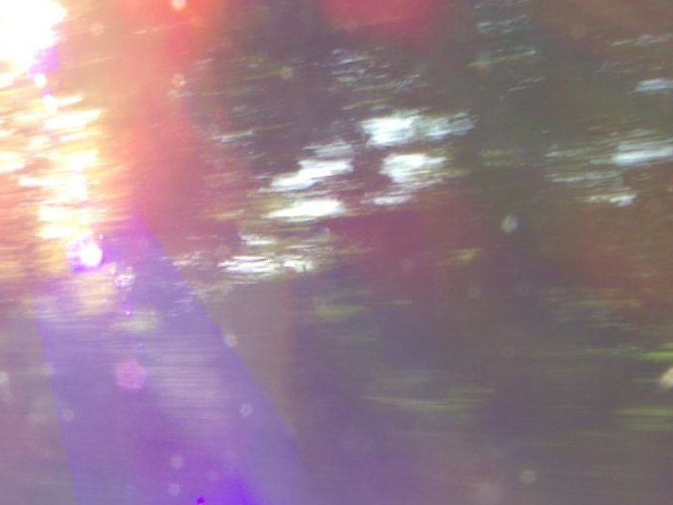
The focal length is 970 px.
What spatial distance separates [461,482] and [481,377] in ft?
4.64

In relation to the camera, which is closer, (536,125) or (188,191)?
(536,125)

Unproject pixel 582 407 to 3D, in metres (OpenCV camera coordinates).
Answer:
(2.40, 1.51, 10.26)

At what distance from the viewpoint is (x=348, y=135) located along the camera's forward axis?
25.4 feet

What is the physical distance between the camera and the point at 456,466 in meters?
9.63

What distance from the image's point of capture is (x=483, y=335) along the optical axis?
29.6 ft

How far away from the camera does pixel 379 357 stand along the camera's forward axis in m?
9.53

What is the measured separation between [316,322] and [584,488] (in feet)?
14.7

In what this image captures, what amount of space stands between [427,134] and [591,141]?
129 centimetres

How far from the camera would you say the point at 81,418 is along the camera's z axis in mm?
9084

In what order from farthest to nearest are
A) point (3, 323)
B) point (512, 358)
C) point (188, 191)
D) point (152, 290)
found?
point (152, 290) → point (3, 323) → point (188, 191) → point (512, 358)

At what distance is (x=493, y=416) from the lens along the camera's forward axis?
10.6m

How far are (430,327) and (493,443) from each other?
68.0 inches

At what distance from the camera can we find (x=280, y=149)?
25.1 feet

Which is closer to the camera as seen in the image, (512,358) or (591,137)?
(591,137)

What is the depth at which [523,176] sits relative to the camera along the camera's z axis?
9.30m

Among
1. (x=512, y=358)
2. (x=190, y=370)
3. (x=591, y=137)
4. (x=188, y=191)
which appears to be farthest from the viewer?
(x=188, y=191)

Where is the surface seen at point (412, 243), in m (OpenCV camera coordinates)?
(0.63, -0.06, 8.90)

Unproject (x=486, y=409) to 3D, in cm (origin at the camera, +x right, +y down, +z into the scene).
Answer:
(155, 162, 1067)

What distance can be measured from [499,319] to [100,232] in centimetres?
425

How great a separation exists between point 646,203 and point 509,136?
155 cm

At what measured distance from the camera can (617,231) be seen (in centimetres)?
880

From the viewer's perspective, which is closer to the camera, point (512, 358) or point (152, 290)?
point (512, 358)
